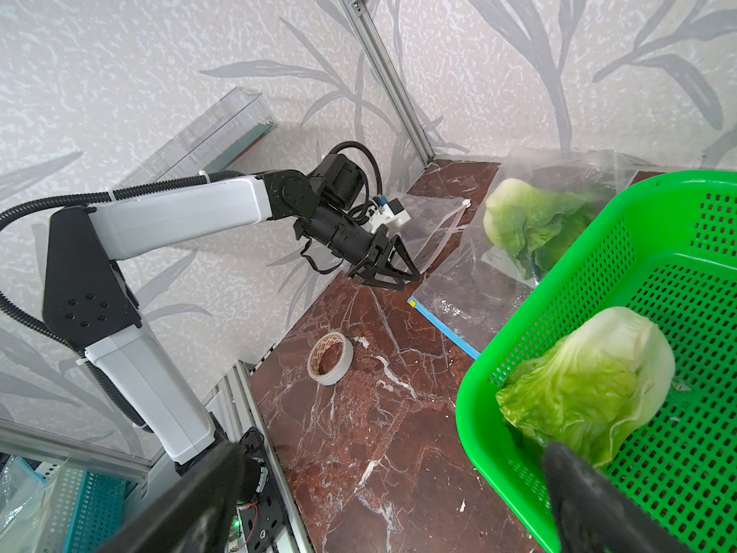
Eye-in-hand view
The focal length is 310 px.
Question: The cabbage at (578, 396) — how far ahead of the fingertips along the approach axis (metres)? Reply in plain English.
Answer: 0.130 m from the fingertips.

Question: Which way is the cabbage at (578, 396) from the fingertips, left or right, and how far (metres)? Reply in plain English.
Answer: Probably 0.158 m right.

